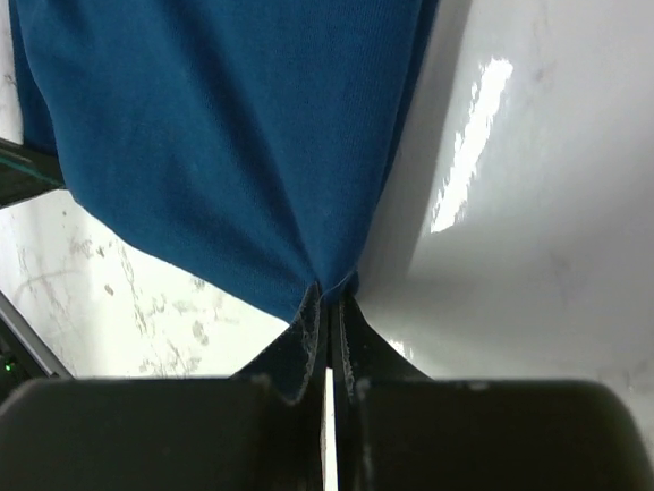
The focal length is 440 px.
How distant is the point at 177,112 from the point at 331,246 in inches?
3.34

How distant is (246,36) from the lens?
0.457 ft

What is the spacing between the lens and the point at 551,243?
10.6 centimetres

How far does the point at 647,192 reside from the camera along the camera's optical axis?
90mm

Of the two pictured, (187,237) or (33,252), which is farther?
(33,252)

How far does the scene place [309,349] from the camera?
92mm

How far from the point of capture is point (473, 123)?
0.358 ft

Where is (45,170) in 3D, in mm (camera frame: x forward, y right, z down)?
(229, -145, -39)

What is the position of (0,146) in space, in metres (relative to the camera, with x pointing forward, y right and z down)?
(0.220, -0.161, -0.049)

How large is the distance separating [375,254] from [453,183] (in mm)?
36

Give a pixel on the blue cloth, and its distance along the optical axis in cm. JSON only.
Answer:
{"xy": [227, 110], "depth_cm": 15.3}

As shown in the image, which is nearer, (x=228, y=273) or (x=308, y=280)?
(x=308, y=280)

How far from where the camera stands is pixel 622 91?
3.46 inches

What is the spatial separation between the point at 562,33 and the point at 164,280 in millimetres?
203

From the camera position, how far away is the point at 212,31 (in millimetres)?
149

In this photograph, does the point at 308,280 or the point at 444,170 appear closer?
the point at 444,170

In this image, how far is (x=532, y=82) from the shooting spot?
0.098 m

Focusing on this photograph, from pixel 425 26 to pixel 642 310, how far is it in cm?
8.5
